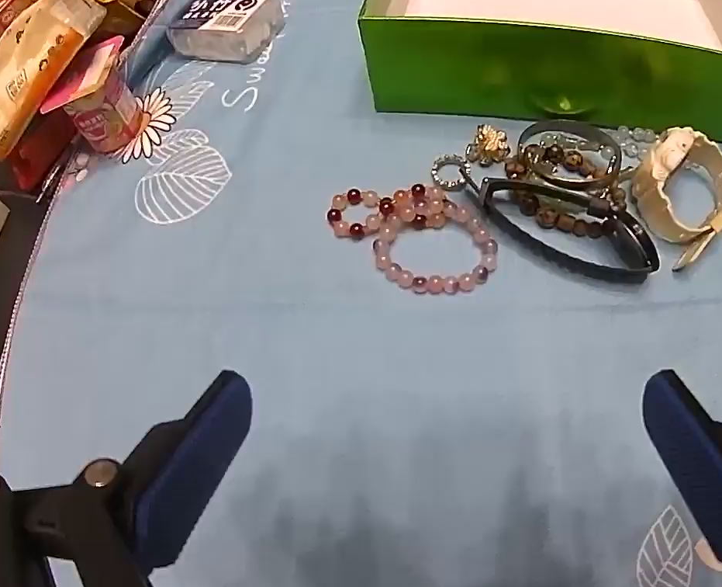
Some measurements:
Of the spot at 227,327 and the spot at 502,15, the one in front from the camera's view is the spot at 227,327.
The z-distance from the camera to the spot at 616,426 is 7 in.
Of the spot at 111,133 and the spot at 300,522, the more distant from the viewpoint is the spot at 111,133.
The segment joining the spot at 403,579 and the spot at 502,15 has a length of 15 in.
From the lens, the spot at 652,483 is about 7 in away.
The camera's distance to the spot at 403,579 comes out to 7 in.
